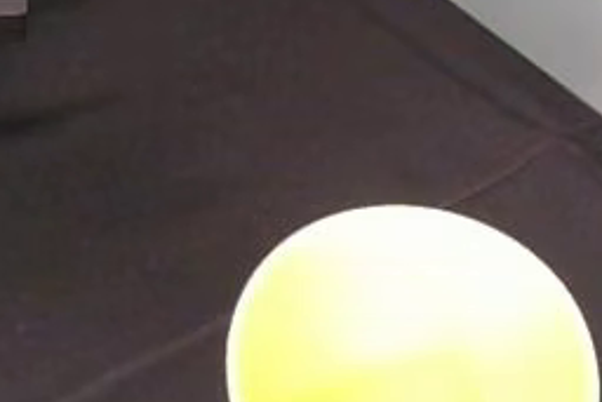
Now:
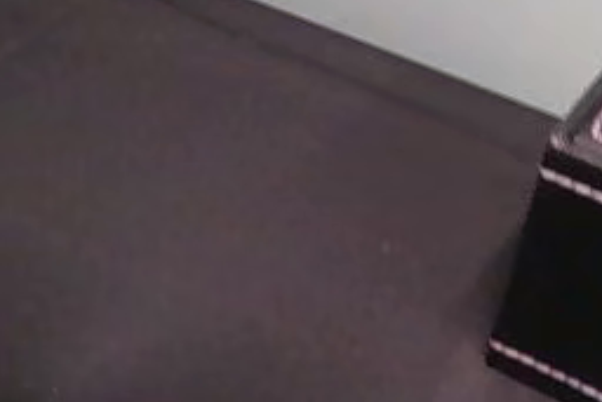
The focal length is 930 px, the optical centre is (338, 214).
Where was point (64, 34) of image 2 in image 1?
[516, 191]
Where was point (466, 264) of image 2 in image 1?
out of view
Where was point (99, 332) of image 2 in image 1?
out of view
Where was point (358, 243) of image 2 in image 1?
out of view
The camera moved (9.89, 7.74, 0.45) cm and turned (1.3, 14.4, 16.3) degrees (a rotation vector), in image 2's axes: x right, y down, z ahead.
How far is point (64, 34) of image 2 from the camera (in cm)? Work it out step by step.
Match in image 1: (516, 191)
Lens distortion: small
Without the rotation = (516, 191) rotated by (-1.3, -14.4, -16.3) degrees = (273, 197)
Parallax in x = 273 − 64 = 209 px
Pixels from centre = 273 − 338 = -65 px
Depth = (focal length × move right − pixels from centre × move ahead) ÷ parallax = (930 × 9.89 − (-65) × 0.45) ÷ 209 = (9197.7 − (-29.25)) ÷ 209 = 9226.95 ÷ 209 = 44.1 cm
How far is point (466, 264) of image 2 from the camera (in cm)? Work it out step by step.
Match in image 1: out of view, so can't triangulate
Depth by eye ≈ 34.5 cm
